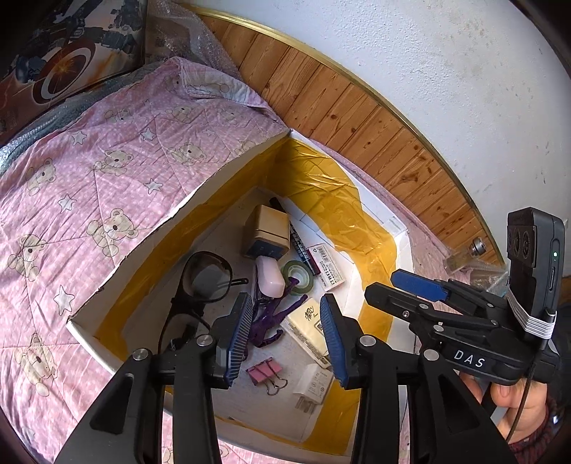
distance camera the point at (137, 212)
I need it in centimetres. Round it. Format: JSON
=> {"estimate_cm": 22}
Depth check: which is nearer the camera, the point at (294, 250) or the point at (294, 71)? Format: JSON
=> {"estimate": "point at (294, 250)"}
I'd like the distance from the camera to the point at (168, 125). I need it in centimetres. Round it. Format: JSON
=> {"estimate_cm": 32}
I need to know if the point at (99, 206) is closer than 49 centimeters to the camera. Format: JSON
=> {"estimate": true}
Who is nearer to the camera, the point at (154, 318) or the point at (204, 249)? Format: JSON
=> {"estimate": "point at (154, 318)"}
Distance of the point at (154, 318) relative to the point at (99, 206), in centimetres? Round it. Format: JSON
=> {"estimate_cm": 16}
